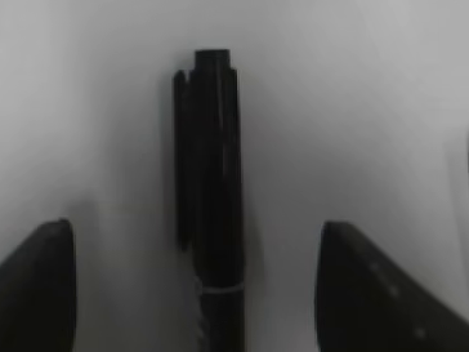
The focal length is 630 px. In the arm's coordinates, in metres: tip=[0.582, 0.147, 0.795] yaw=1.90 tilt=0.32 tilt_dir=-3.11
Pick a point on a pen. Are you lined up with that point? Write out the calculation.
Pen: at (205, 96)
Spot straight below the gripper: (189, 262)
Error right in the image ≈ 0.002 m
Error up in the image ≈ 0.035 m
Image right, in the arm's axes = (cos(yaw), sin(yaw)) = (cos(1.90), sin(1.90)) = (-0.323, 0.946)
Image up, in the arm's axes = (-sin(yaw), cos(yaw)) = (-0.946, -0.323)
Move = error right * image right + error up * image up = 0.002 * (-0.323, 0.946) + 0.035 * (-0.946, -0.323) = (-0.034, -0.009) m
Goal = tip + move = (0.582, 0.147) + (-0.034, -0.009) = (0.548, 0.138) m
Distance to move = sqrt((-0.034)^2 + (-0.009)^2) = 0.035 m
Lined up (within 0.02 m)? 0.035 >= 0.02, so no
